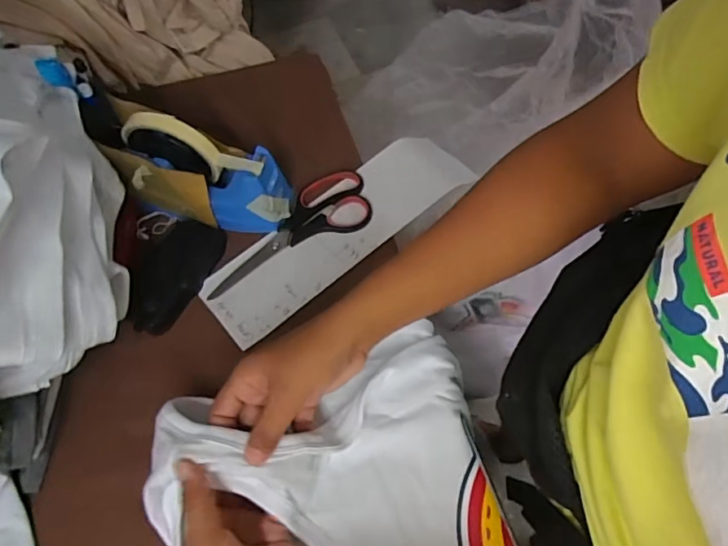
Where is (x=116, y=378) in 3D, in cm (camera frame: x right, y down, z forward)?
(-21.2, 9.0, 44.7)

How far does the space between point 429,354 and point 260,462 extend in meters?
0.170

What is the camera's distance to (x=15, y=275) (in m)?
0.332

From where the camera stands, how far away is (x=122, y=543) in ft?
1.341

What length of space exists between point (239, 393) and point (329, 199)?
8.95 inches

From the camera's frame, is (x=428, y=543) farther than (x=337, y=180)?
No

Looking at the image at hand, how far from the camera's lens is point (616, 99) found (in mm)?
344

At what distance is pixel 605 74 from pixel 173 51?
57.7cm

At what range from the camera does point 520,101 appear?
73.7 centimetres

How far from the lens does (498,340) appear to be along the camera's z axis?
91.1 cm

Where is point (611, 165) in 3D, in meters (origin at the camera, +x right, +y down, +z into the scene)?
(0.164, -0.072, 0.346)

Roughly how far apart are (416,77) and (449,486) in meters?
0.671

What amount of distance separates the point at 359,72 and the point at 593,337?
1470 millimetres

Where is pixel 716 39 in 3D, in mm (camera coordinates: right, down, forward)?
(162, -108, 240)

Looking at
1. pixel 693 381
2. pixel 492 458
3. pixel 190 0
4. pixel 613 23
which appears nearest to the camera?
pixel 693 381

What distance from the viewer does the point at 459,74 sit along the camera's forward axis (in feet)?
2.766

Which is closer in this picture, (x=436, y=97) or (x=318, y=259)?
(x=318, y=259)

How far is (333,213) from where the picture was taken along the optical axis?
514 millimetres

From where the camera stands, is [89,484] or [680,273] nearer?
[680,273]

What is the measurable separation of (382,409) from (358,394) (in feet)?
0.079

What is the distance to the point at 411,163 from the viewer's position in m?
0.559

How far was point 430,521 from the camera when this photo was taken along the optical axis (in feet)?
1.343

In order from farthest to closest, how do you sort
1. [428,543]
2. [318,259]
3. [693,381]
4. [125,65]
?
[125,65], [318,259], [428,543], [693,381]
